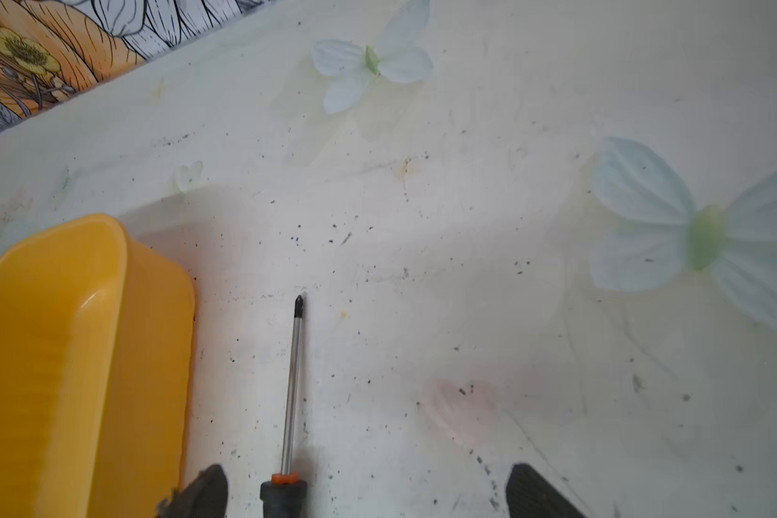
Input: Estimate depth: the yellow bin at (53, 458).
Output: 0.250 m
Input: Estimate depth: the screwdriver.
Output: 0.173 m
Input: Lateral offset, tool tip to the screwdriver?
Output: left by 0.048 m
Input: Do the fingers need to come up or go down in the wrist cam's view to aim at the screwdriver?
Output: down
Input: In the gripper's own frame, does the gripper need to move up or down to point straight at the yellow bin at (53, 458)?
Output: down
